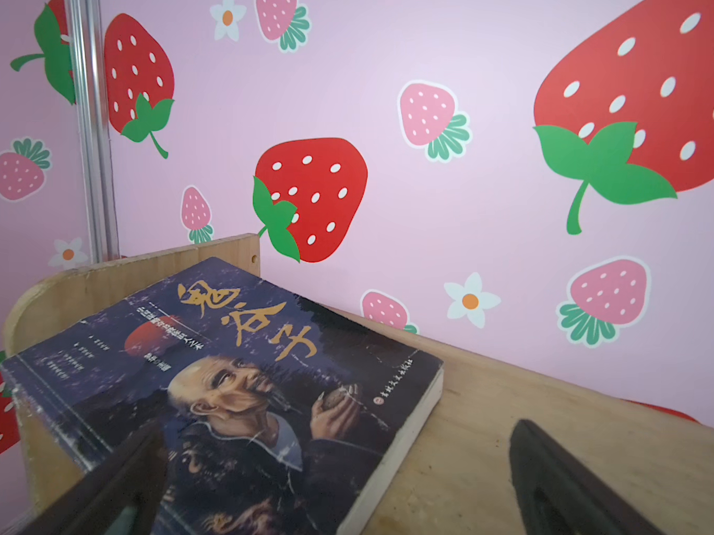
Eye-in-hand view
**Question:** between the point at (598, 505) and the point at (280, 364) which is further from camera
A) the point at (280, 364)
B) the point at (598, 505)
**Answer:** A)

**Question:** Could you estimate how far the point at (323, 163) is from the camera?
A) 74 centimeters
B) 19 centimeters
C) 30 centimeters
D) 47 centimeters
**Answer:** D)

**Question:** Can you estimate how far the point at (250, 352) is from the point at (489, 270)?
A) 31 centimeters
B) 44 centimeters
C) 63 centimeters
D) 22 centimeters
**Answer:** A)

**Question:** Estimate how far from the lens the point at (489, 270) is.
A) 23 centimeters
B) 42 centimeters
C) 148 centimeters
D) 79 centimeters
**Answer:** B)

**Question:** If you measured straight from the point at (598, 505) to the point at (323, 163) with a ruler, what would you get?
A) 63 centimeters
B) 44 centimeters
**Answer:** B)

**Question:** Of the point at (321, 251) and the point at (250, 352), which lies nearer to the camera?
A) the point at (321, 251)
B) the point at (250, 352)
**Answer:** B)

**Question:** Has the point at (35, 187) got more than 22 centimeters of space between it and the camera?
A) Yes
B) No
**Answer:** A)

